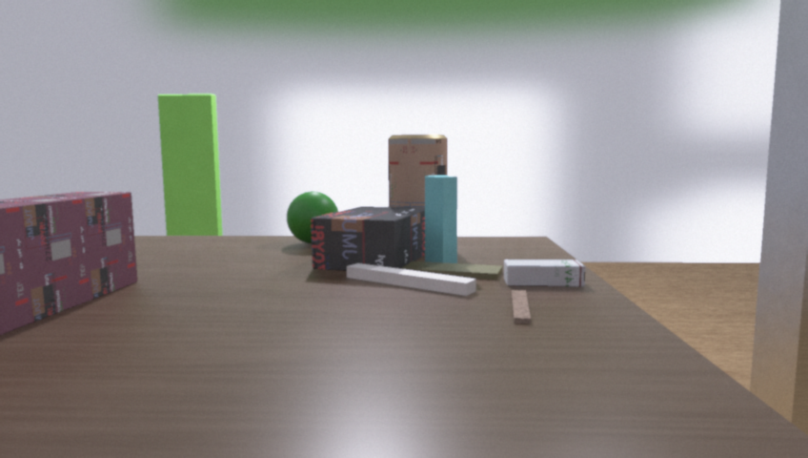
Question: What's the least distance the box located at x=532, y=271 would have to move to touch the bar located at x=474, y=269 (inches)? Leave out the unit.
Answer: 0.2

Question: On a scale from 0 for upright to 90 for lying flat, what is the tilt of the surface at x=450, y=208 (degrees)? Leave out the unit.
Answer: 0

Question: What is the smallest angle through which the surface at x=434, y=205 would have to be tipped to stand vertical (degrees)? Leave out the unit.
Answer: 0

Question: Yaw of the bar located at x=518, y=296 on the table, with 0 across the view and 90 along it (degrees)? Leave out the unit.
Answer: 80

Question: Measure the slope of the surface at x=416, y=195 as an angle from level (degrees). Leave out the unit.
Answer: 90

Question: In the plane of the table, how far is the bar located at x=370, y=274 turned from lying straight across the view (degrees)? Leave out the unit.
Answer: 34

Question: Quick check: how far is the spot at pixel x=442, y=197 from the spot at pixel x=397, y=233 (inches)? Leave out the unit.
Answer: 2.1

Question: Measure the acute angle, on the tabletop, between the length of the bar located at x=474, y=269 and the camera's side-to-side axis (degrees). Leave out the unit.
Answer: 17

